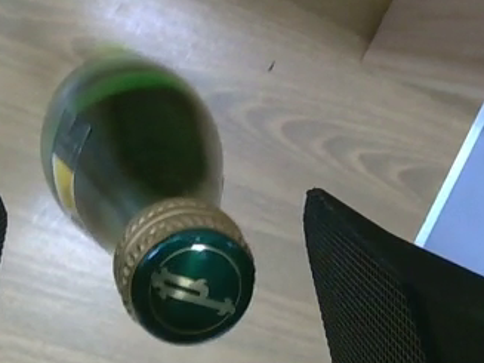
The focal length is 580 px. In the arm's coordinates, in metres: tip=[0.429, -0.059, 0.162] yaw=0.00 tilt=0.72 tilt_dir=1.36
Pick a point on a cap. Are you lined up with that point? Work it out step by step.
Cap: pixel (185, 268)
Going straight down, the gripper lands at: (150, 204)
Error right in the image ≈ 0.001 m
Error up in the image ≈ -0.002 m
Image right, in the arm's axes = (cos(yaw), sin(yaw)) = (cos(0.00), sin(0.00)) = (1.000, 0.000)
Image up, in the arm's axes = (-sin(yaw), cos(yaw)) = (0.000, 1.000)
Move = error right × image right + error up × image up = 0.001 × (1.000, 0.000) + (-0.002) × (0.000, 1.000) = (0.001, -0.002) m
Goal = tip + move = (0.429, -0.059) + (0.001, -0.002) = (0.430, -0.061) m
Distance to move = √(0.001² + (-0.002)²) = 0.002 m
Lined up (within 0.02 m)? 0.002 < 0.02, so yes
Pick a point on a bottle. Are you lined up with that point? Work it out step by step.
Bottle: pixel (132, 150)
Going straight down, the gripper lands at: (150, 204)
Error right in the image ≈ -0.003 m
Error up in the image ≈ 0.010 m
Image right, in the arm's axes = (cos(yaw), sin(yaw)) = (cos(0.00), sin(0.00)) = (1.000, 0.000)
Image up, in the arm's axes = (-sin(yaw), cos(yaw)) = (0.000, 1.000)
Move = error right × image right + error up × image up = -0.003 × (1.000, 0.000) + 0.010 × (0.000, 1.000) = (-0.003, 0.010) m
Goal = tip + move = (0.429, -0.059) + (-0.003, 0.010) = (0.426, -0.049) m
Distance to move = √((-0.003)² + 0.010²) = 0.010 m
Lined up (within 0.02 m)? 0.010 < 0.02, so yes
